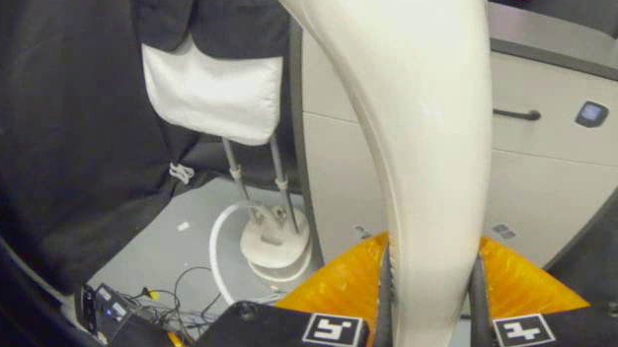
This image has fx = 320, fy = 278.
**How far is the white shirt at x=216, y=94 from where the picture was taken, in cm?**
54.9 centimetres.

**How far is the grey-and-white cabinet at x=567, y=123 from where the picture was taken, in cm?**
30.7 centimetres.

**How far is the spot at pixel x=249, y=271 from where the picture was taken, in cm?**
108.4 centimetres.

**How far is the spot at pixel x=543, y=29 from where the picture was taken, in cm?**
34.6 centimetres.

